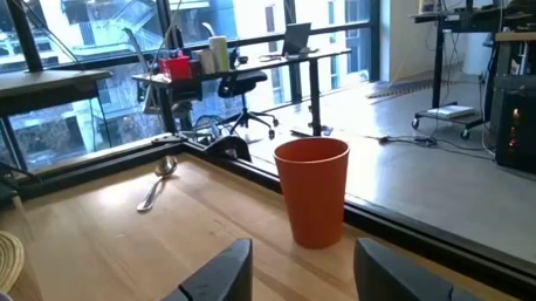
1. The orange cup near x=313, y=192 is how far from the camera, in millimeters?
378 millimeters
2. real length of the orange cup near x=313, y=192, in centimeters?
12.2 centimeters
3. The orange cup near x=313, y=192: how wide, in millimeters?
65 millimeters
